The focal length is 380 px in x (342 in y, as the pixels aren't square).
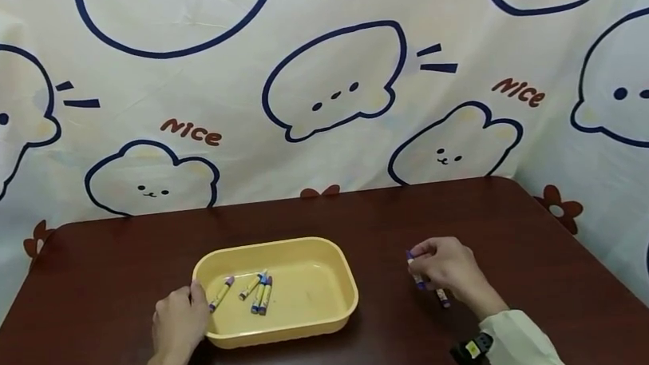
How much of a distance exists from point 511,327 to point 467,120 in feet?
1.476

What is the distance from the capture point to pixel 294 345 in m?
0.574

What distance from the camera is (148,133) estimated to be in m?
0.615

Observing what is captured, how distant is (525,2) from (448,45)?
4.84 inches

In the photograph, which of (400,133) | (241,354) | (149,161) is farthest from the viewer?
(400,133)

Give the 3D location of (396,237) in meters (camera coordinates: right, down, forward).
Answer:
(0.133, 0.115, 0.774)

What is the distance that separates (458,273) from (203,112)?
17.87 inches

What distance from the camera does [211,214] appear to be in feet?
2.632

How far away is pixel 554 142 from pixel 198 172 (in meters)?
0.709

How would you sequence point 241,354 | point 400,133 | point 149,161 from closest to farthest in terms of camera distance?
point 241,354
point 149,161
point 400,133

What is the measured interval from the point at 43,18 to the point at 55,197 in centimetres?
37.7

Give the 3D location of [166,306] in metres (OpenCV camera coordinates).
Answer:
(-0.216, 0.189, 0.510)

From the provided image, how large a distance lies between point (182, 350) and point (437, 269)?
34.3 cm

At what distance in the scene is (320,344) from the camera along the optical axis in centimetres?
57.8

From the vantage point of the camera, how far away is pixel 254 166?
742 mm

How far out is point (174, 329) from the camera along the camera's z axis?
0.488 metres

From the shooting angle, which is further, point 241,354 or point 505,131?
point 505,131

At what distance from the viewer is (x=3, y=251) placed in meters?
0.558

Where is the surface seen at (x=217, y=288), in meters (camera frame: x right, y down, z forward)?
(-0.177, 0.194, 0.628)

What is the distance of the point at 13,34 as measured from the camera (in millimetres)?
474

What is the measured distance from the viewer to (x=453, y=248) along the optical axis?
22.27 inches

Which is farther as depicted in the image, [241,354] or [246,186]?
[246,186]
